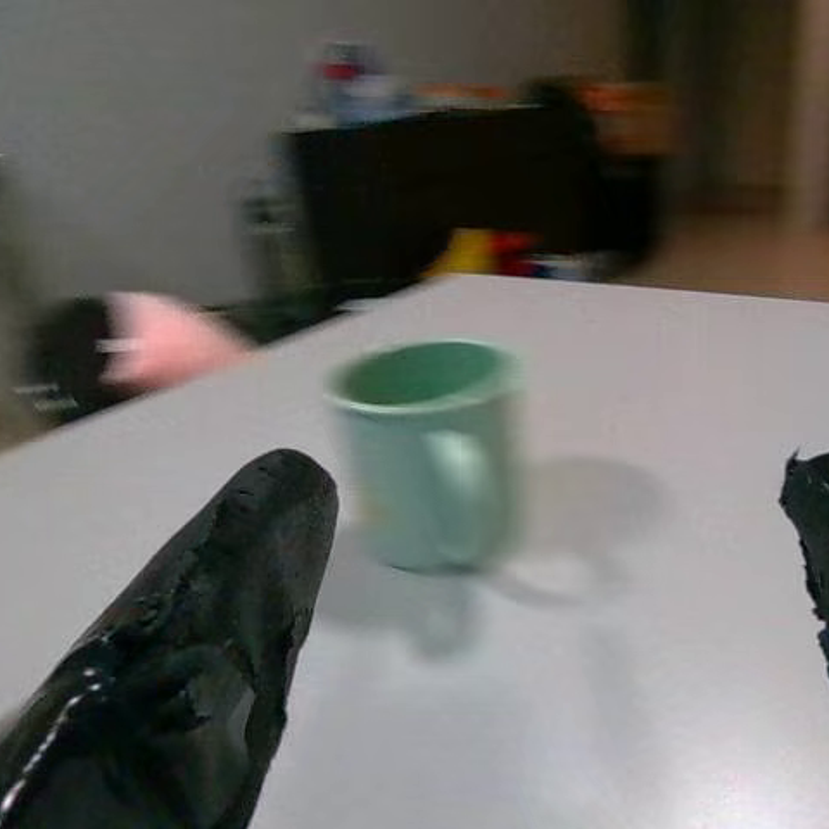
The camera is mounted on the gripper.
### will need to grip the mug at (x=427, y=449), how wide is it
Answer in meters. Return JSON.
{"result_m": 0.069}

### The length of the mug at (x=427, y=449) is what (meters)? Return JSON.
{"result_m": 0.106}

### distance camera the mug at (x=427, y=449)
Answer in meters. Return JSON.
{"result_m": 0.271}

